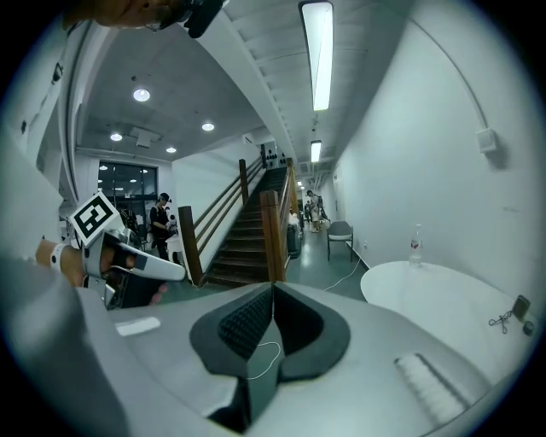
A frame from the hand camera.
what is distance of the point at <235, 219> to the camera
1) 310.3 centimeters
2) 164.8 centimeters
1
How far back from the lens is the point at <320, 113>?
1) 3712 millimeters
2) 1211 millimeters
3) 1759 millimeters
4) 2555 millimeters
3
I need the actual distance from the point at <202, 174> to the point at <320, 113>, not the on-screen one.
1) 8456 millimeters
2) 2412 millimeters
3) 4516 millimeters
2
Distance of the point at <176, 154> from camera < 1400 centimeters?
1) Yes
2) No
1
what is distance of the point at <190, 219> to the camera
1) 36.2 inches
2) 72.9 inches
2
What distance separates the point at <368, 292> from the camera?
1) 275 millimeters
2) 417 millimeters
2
